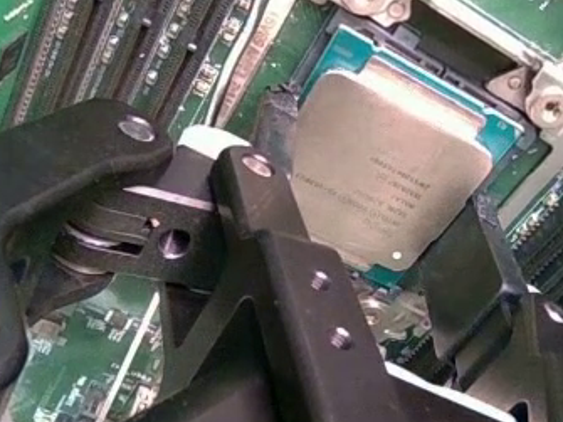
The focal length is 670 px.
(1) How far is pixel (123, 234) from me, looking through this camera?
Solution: about 10.7 centimeters
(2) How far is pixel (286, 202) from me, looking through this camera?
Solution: about 10.5 centimeters
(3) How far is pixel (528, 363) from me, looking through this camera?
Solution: about 10.2 centimeters
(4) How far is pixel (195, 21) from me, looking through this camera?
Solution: about 13.8 centimeters
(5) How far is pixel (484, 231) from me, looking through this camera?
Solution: about 13.4 centimeters
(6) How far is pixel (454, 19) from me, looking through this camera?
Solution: about 12.5 centimeters
